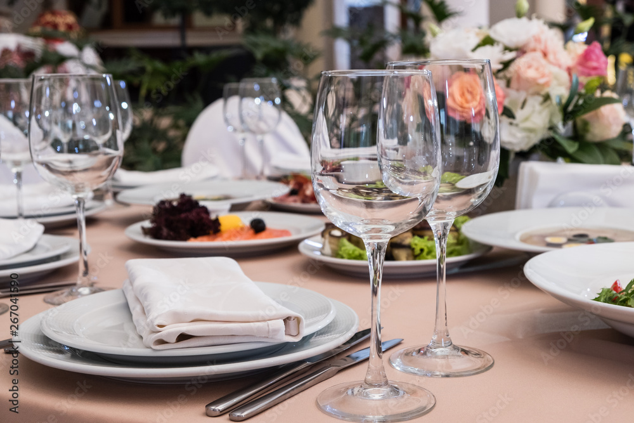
The depth of the cloth napkin @ [203, 305] is 794 millimetres.
The depth of the silver knife @ [277, 377] is 744 millimetres.
The depth of the point at [577, 52] is 1355 millimetres.
The depth of the point at [424, 271] is 1026 millimetres.
The depth of the plate of food @ [220, 230] is 1212 millimetres.
The depth of the wine glass @ [456, 196] is 798 millimetres.
Looking at the dinner plate @ [184, 373] and the point at [55, 101], the camera sits closer to the dinner plate @ [184, 373].
From the lens, the point at [56, 104] is about 1012 millimetres away.
